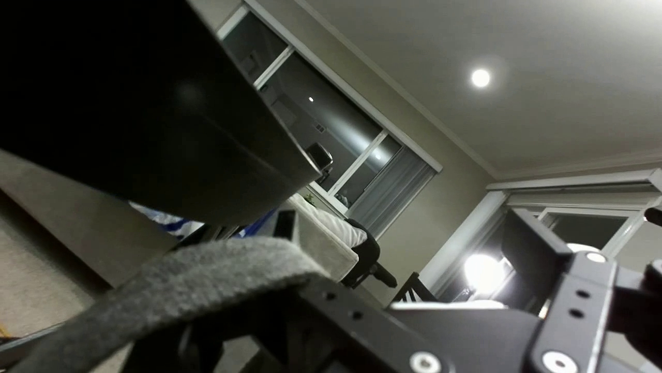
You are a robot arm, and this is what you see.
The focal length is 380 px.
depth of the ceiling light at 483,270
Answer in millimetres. roughly 1524 mm
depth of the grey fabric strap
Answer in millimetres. roughly 101 mm
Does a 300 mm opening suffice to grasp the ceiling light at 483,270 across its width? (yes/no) yes
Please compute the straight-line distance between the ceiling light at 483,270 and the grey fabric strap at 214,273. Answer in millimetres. roughly 1588 mm
